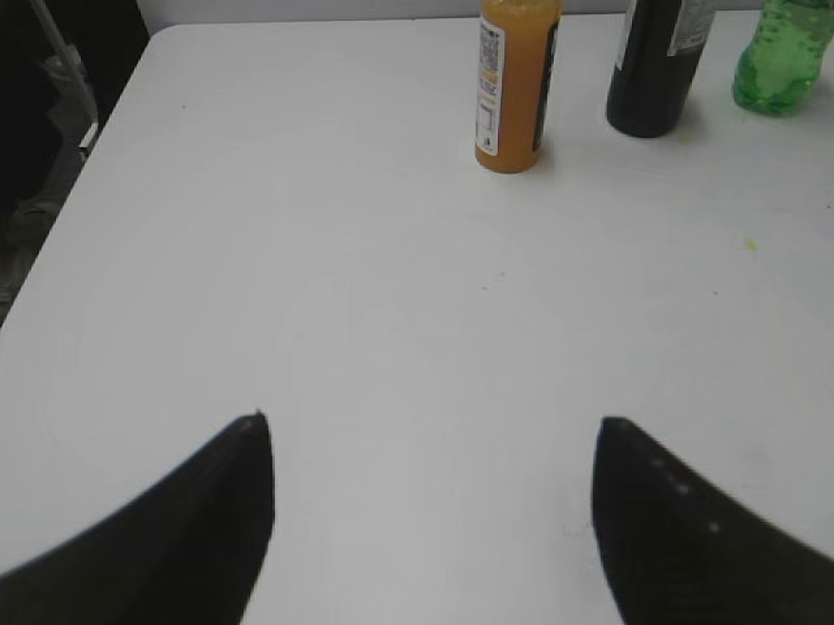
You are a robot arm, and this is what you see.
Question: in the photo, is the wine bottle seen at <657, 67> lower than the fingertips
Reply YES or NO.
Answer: NO.

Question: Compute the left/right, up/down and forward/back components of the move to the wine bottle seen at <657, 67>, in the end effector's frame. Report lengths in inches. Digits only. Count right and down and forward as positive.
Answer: (6.7, -2.3, 15.7)

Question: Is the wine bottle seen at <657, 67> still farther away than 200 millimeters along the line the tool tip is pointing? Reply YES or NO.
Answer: YES.

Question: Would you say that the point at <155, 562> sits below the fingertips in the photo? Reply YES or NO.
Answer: YES.

